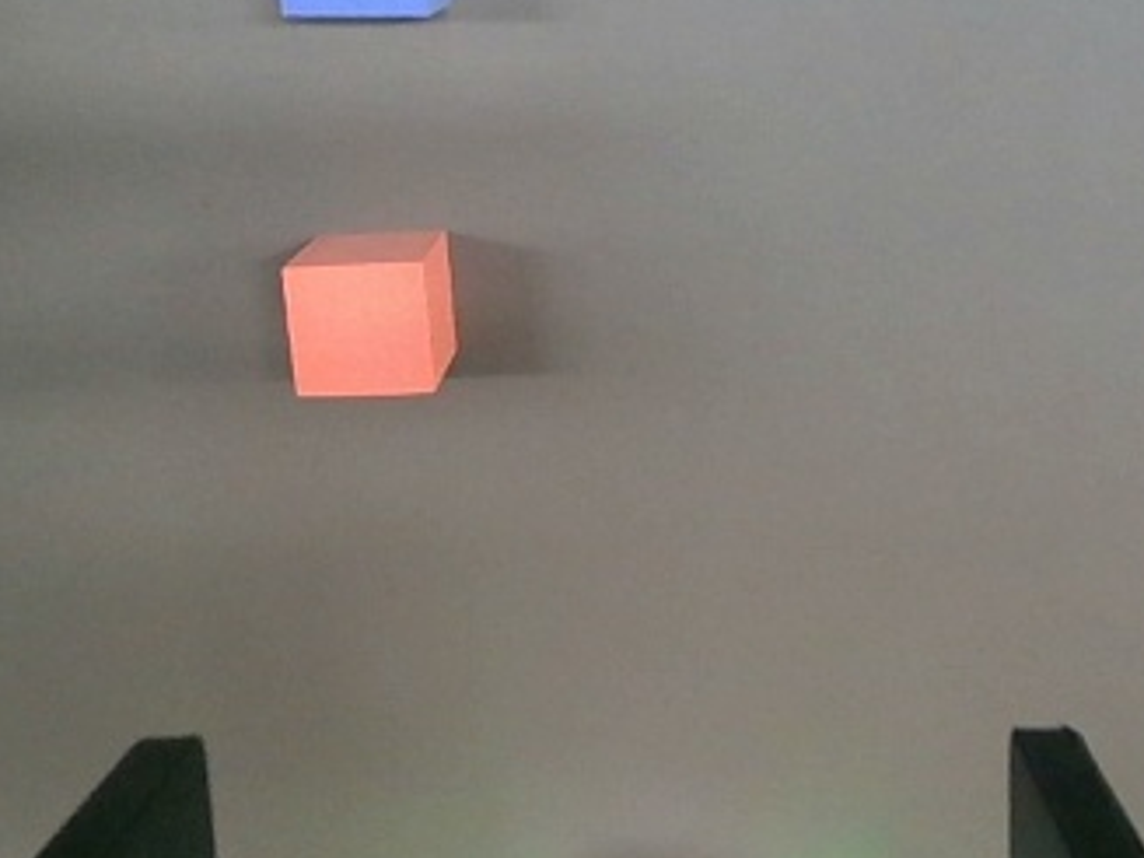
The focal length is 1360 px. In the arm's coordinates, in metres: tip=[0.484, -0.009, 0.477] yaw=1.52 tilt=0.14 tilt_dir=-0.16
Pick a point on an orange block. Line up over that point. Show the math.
Orange block: pixel (369, 292)
Spot straight below the gripper: (683, 131)
Error right in the picture ≈ -0.136 m
Error up in the picture ≈ -0.060 m
Picture right, in the arm's axes = (cos(yaw), sin(yaw)) = (cos(1.52), sin(1.52)) = (0.051, 0.999)
Picture up, in the arm's axes = (-sin(yaw), cos(yaw)) = (-0.999, 0.051)
Move = error right × picture right + error up × picture up = -0.136 × (0.051, 0.999) + (-0.060) × (-0.999, 0.051) = (0.053, -0.139) m
New position = tip + move = (0.484, -0.009) + (0.053, -0.139) = (0.537, -0.148) m
Distance to move = √(0.053² + (-0.139)²) = 0.149 m
Lined up to begin with (within 0.02 m)? 0.149 ≥ 0.02, so no
